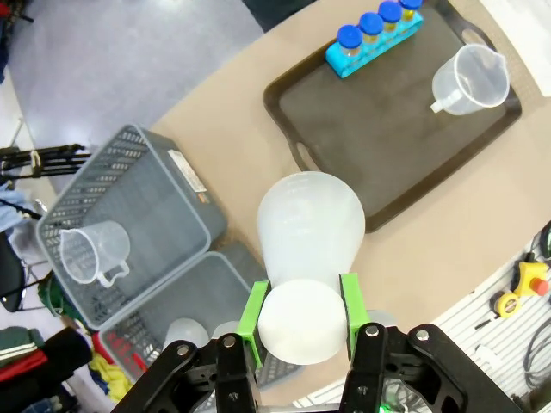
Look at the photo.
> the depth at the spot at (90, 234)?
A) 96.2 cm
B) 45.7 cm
B
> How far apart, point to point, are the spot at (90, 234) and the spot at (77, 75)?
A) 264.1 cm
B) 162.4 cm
B
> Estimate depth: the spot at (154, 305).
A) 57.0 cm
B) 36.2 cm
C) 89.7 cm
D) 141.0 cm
A
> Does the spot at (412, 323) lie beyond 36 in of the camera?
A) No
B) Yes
A
